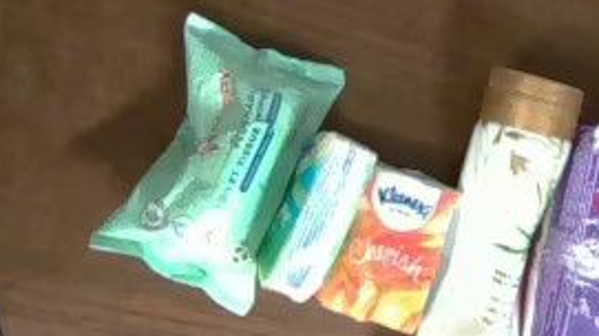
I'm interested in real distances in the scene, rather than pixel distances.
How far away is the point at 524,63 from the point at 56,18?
24.6cm

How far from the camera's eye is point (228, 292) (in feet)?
1.14

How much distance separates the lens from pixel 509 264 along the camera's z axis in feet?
1.12

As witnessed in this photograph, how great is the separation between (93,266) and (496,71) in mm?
223

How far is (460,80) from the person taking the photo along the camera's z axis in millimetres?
378

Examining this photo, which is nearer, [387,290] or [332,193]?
[332,193]

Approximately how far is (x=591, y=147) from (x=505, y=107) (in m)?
0.04

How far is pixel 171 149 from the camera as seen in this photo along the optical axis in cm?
35.1

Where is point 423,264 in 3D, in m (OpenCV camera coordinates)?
(0.061, 0.046, 0.355)

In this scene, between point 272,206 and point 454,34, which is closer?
point 272,206

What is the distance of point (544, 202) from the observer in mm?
338

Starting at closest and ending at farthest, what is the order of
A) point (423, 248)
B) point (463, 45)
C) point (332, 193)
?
point (332, 193), point (423, 248), point (463, 45)

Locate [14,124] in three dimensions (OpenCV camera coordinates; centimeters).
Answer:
(-14.0, -2.3, 37.0)

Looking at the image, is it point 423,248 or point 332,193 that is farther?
point 423,248

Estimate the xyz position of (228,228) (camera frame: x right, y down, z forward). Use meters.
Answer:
(-0.031, 0.026, 0.334)

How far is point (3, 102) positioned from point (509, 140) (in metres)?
0.25

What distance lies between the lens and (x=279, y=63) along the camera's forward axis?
35.7cm

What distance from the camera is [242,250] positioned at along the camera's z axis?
0.34m

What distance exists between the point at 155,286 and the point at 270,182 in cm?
8.6

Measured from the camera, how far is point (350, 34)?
14.74 inches

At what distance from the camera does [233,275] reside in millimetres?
342

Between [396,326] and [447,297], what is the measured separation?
29 mm

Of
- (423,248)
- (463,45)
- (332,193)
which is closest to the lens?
(332,193)
